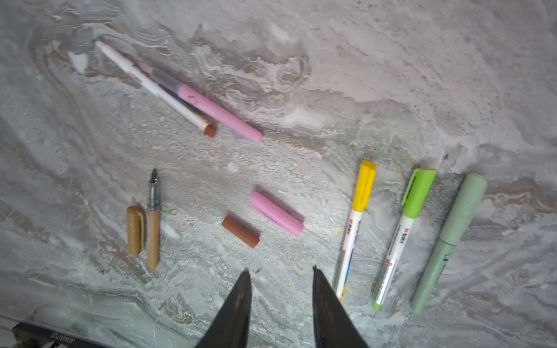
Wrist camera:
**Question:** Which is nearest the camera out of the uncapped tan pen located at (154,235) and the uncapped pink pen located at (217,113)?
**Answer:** uncapped pink pen

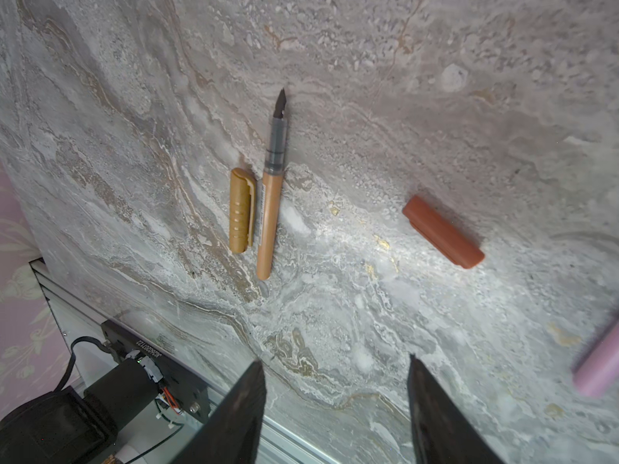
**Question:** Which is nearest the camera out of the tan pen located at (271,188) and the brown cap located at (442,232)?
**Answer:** brown cap

